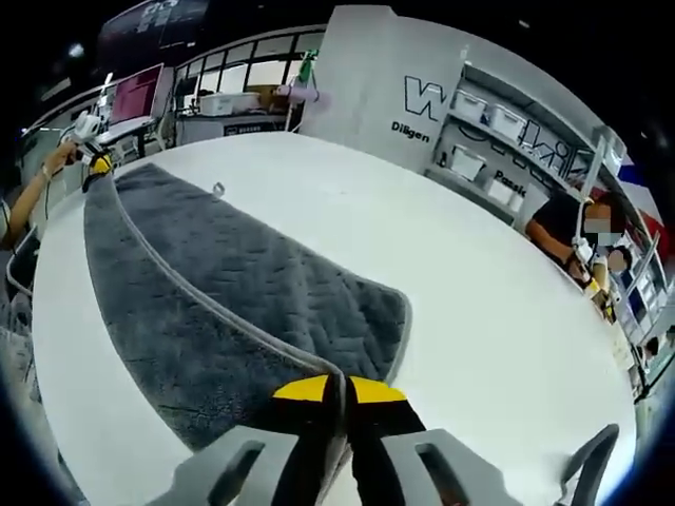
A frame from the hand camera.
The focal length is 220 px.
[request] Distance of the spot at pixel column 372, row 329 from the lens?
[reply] 19.1 cm
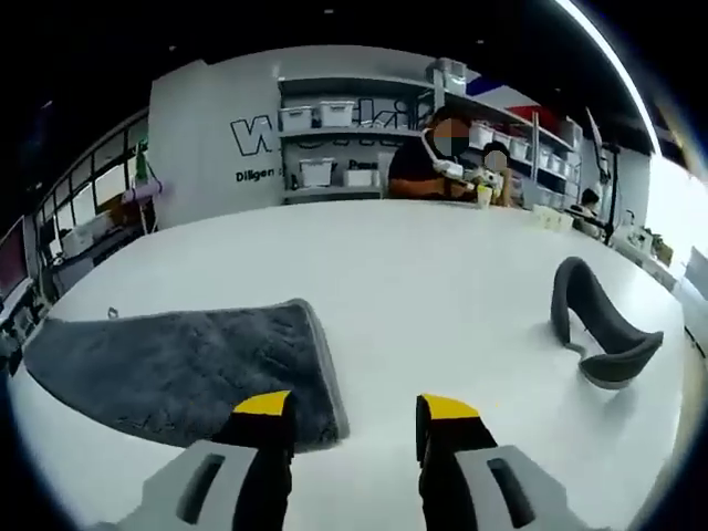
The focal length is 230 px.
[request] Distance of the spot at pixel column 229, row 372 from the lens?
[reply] 16.7 cm
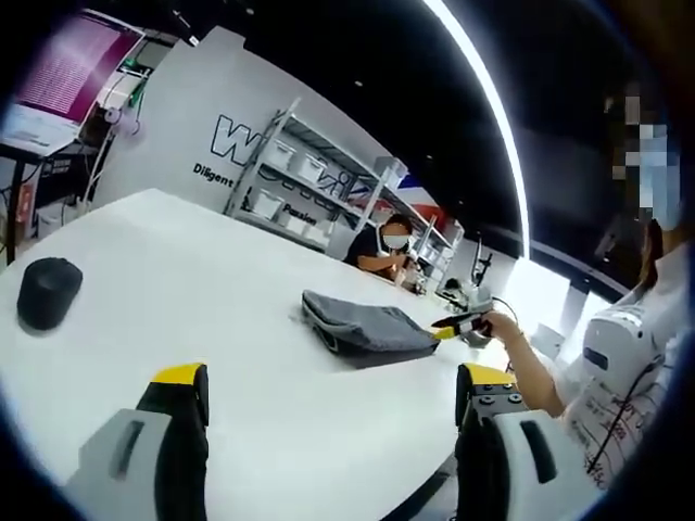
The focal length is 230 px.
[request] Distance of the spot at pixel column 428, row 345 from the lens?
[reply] 47.4 cm
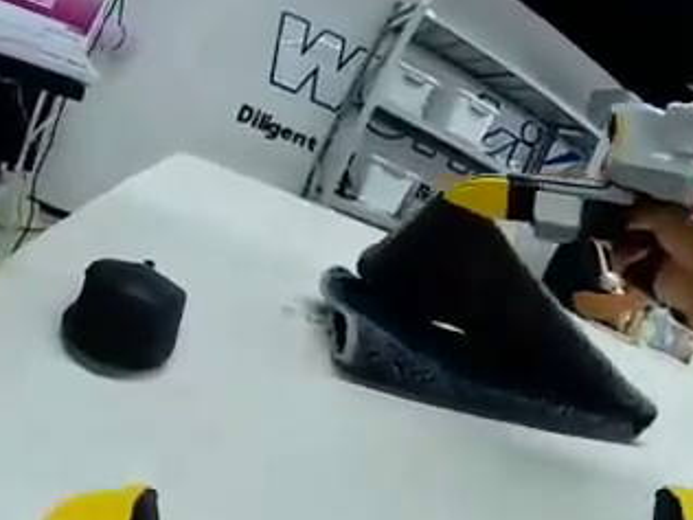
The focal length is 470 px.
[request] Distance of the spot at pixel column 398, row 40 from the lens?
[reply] 253.3 cm
